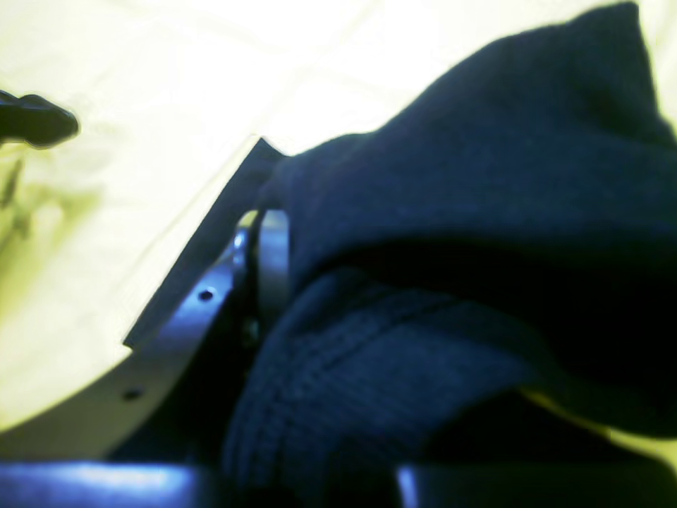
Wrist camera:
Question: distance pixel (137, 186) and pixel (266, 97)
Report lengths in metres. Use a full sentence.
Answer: The segment joining pixel (137, 186) and pixel (266, 97) has a length of 0.13m.

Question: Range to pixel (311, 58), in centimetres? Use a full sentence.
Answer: Pixel (311, 58) has a depth from the camera of 33cm.

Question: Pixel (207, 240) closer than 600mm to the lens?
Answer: yes

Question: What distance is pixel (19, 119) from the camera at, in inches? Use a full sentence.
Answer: Along the camera's viewing axis, pixel (19, 119) is 11in out.

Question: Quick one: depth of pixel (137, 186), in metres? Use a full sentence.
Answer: Relative to the camera, pixel (137, 186) sits at a depth of 0.31m.

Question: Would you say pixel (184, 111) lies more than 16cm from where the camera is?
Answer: yes

